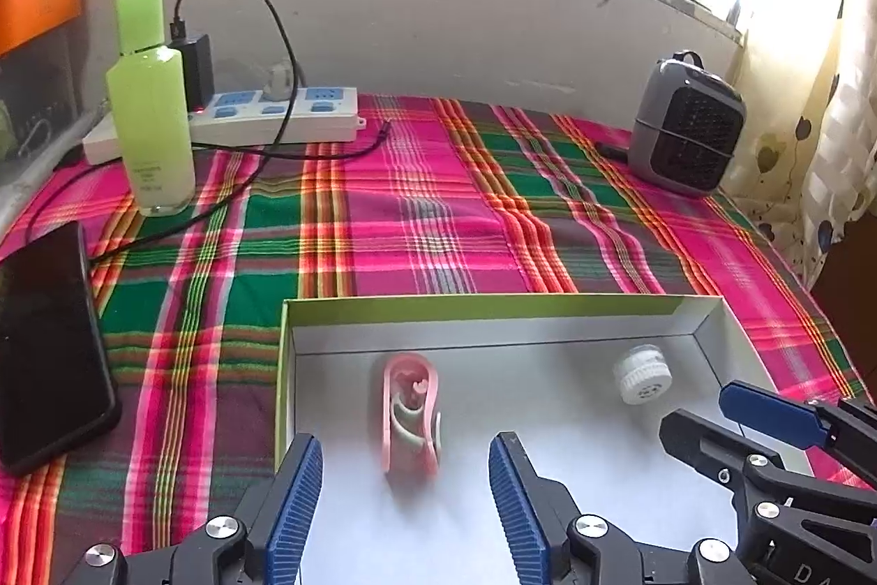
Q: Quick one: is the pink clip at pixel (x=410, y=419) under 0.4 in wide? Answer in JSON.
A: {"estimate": false}
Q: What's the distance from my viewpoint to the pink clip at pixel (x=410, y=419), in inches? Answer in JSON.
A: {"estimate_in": 6.4}
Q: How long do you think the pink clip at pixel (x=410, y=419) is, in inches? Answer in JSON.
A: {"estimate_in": 1.8}
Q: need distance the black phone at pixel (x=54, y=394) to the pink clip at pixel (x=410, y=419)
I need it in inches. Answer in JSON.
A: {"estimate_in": 6.6}
